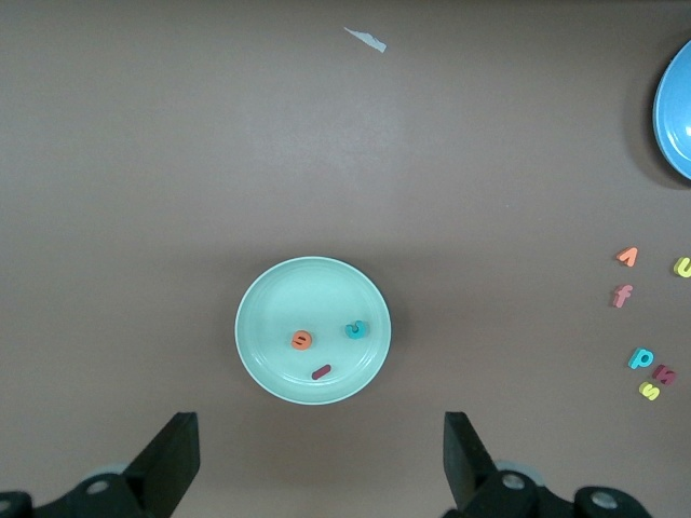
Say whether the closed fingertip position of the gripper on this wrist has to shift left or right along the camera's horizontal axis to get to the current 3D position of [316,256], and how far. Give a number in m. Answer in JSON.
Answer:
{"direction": "left", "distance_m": 0.029}

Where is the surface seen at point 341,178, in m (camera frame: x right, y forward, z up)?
(-0.009, 0.523, 0.106)

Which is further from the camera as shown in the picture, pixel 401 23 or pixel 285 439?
pixel 285 439

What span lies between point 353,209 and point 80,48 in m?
0.372

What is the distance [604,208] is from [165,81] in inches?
22.55

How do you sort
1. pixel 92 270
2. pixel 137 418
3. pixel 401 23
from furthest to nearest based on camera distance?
pixel 137 418
pixel 92 270
pixel 401 23

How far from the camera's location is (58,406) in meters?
0.560

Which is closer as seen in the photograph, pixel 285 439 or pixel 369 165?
pixel 369 165

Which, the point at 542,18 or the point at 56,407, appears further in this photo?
the point at 56,407

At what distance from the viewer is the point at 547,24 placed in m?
0.501

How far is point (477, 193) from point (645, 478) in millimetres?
500

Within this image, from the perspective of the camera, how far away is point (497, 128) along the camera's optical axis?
0.520 m

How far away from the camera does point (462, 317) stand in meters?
0.561

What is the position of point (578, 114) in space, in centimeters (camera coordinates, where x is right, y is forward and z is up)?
(28.8, 52.1, 18.7)

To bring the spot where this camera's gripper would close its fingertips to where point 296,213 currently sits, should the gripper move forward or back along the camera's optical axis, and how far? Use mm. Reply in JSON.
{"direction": "forward", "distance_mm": 364}

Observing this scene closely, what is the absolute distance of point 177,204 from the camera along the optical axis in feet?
1.706

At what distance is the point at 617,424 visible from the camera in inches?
23.58

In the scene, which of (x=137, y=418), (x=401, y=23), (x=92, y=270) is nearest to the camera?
(x=401, y=23)

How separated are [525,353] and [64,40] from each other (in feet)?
2.284

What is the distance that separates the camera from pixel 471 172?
0.528 meters

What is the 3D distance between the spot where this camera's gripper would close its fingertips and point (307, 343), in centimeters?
38.8

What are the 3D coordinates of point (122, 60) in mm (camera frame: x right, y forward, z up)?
(-267, 489, 239)

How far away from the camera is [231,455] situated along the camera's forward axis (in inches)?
22.95

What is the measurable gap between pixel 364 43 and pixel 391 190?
0.177 m

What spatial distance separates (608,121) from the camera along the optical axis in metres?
0.523

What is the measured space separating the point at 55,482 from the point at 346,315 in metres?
0.472

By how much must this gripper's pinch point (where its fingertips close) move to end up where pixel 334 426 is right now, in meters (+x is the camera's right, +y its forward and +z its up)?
(-0.010, 0.417, -0.165)
